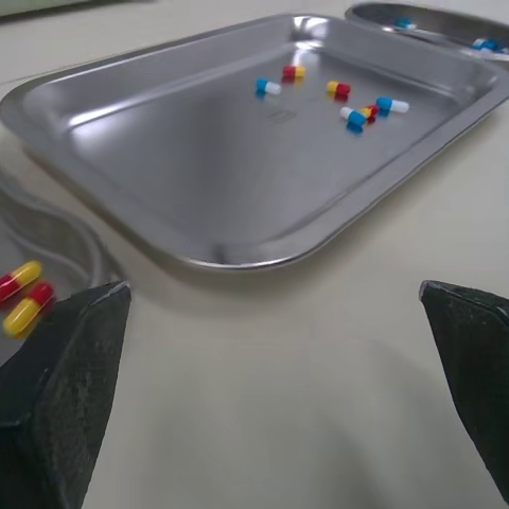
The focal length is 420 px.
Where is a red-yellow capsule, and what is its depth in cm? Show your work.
Position in the image: (27, 310)
Edge pixels: (7, 332), (50, 285)
Apparent span = √((50 − 7)² + (332 − 285)²) = 64 px
Actual span ≈ 2.2 cm
Distance from the camera = focal length × actual span ÷ apparent span = 420 × 2.2 ÷ 64 = 14.4 cm
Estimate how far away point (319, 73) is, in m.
0.349
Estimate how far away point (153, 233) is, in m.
0.155
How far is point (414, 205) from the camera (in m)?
0.214
